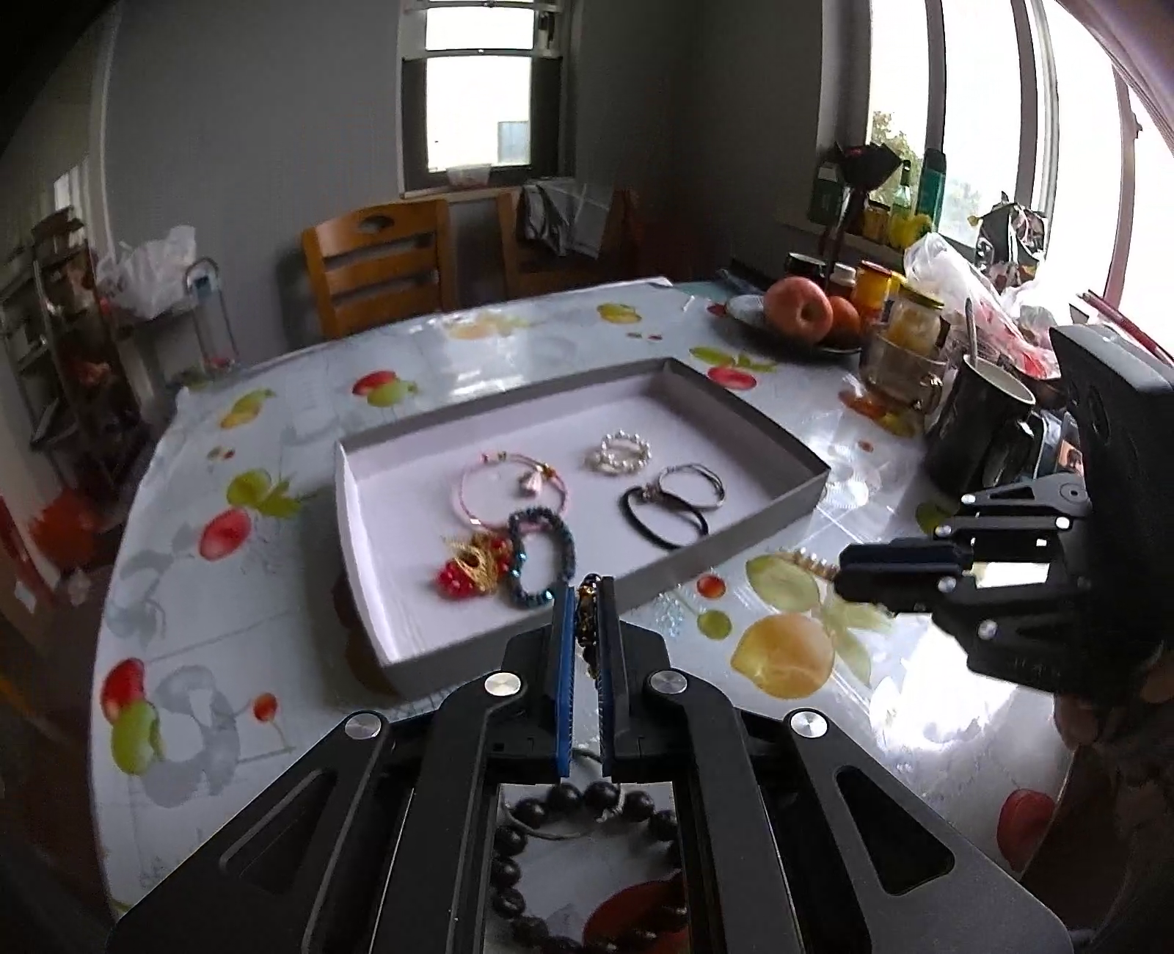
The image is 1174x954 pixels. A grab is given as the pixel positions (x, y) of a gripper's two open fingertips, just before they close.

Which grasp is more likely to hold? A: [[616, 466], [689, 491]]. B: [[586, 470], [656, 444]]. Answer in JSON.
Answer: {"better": "B", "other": "finger_hits_object"}

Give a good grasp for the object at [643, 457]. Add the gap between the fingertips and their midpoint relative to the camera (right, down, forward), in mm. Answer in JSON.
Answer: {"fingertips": [[591, 445], [660, 466]], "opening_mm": 55, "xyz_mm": [28, -22, 332]}

